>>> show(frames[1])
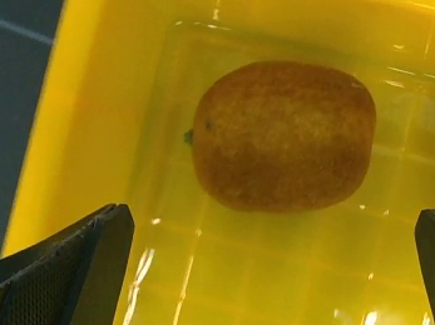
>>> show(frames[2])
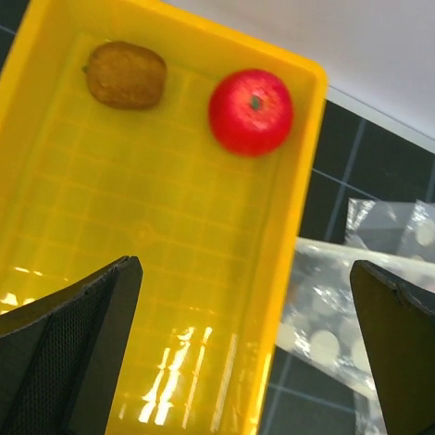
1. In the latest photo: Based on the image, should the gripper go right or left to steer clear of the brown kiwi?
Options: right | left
right
